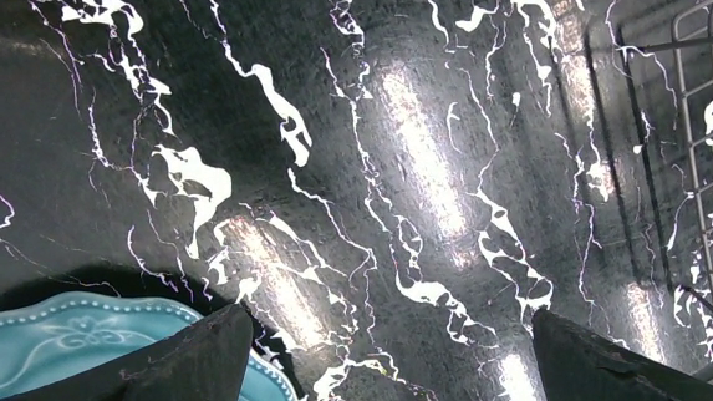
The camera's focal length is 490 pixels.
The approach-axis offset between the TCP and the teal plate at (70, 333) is 0.04 m.
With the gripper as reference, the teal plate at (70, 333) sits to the left.
